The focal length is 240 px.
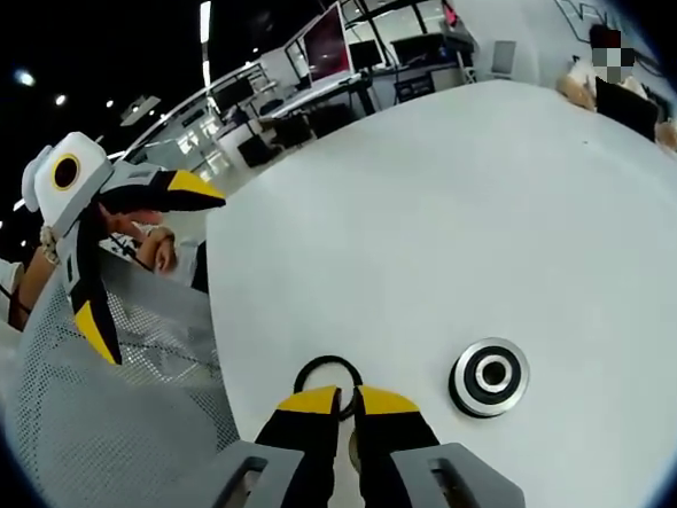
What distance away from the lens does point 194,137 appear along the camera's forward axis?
3690 mm

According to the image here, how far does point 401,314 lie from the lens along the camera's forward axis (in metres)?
0.158

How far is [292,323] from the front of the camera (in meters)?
0.186

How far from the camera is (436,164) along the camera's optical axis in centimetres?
28.0

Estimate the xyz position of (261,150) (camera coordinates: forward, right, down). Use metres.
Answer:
(3.086, -1.093, -1.461)

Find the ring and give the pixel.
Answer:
(328, 373)

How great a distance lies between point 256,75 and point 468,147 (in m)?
5.049

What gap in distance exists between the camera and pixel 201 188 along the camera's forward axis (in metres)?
0.145

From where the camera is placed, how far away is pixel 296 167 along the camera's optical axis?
0.443 metres

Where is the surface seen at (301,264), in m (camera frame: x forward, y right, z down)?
(0.234, -0.036, 0.010)

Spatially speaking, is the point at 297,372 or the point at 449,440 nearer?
the point at 449,440

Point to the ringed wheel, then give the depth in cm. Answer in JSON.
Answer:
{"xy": [491, 377], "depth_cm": 9.2}

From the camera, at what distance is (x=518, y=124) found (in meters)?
0.306

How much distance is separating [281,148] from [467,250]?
3512mm

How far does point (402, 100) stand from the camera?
166.8cm

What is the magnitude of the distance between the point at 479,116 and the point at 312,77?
0.610 metres

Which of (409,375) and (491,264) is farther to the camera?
(491,264)

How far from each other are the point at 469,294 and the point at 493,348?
0.051 meters

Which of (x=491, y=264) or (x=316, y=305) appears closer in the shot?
(x=491, y=264)
